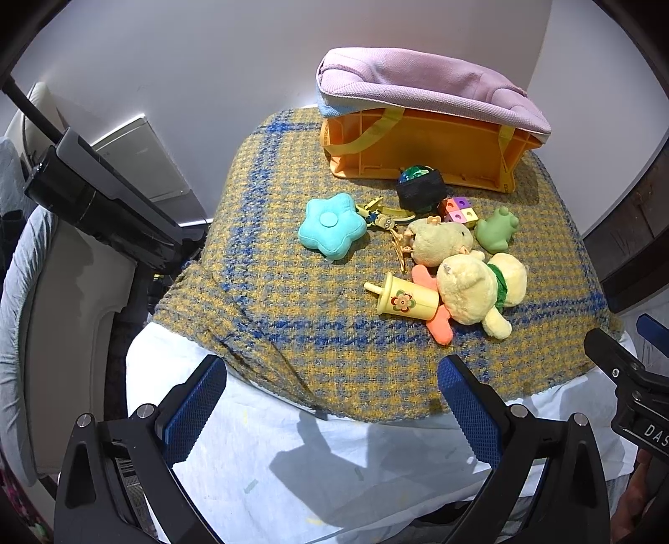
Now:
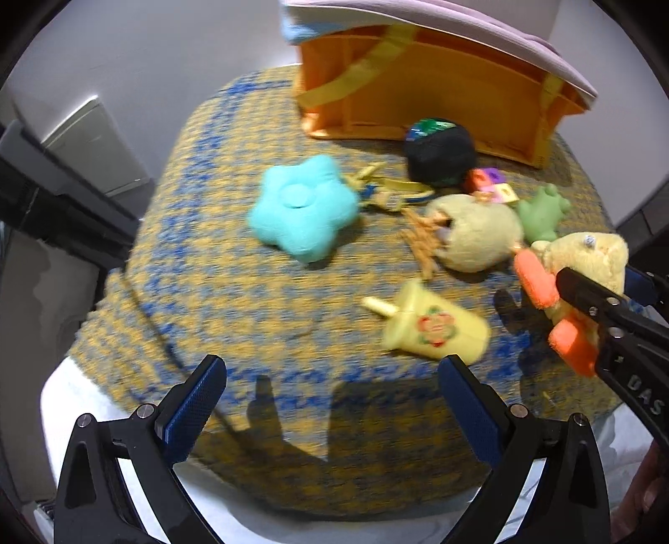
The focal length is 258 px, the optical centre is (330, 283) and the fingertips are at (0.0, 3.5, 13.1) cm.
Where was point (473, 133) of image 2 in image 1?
[450, 172]
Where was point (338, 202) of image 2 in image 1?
[354, 224]
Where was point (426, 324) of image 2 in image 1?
[396, 300]
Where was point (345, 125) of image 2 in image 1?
[359, 168]
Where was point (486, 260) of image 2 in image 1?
[436, 258]
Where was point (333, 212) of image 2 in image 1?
[350, 230]
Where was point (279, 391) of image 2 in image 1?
[315, 334]
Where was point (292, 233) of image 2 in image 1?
[325, 242]
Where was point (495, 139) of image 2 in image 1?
[470, 172]
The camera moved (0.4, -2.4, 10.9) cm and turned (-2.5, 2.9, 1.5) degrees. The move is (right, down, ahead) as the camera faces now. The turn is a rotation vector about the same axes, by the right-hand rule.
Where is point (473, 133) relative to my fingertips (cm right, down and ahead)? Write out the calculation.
In image 1: (450, 172)
Lens distortion: too large to triangulate
Estimated depth ≈ 20.1 cm
Right of the camera ≈ 14.7 cm
Down from the camera ≈ -15.4 cm
Offset = (right, down, depth) - fingertips = (14.7, -15.4, 20.1) - (0.0, 3.5, 13.1) = (14.7, -18.9, 7.0) cm
Would closing now pinch that exact spot? no
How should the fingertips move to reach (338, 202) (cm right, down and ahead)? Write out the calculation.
In image 1: (354, 224)
Lens distortion: small
With the camera's turn undone = (354, 224) rotated by (2.5, -2.9, -1.5) degrees = (339, 212)
Parallax in y = 212 - 202 = 10 px
Pixels from centre = 212 - 283 = -71 px
Depth = (focal length · move down - pixels from centre · move ahead) / parallax = (258 · (-2.4) - (-71) · 10.9) / 10 = (-619.2 - (-773.9)) / 10 = 154.7 / 10 = 15.5 cm
Right of the camera = (x - centre x) · depth / focal length = (338 - 330) · 15.5 / 258 = 0.5 cm
Down from the camera = (y - centre y) · depth / focal length = (202 - 283) · 15.5 / 258 = -4.9 cm
Offset = (right, down, depth) - fingertips = (0.5, -4.9, 15.5) - (0.0, 3.5, 13.1) = (0.5, -8.4, 2.4) cm
Would closing now pinch that exact spot? no
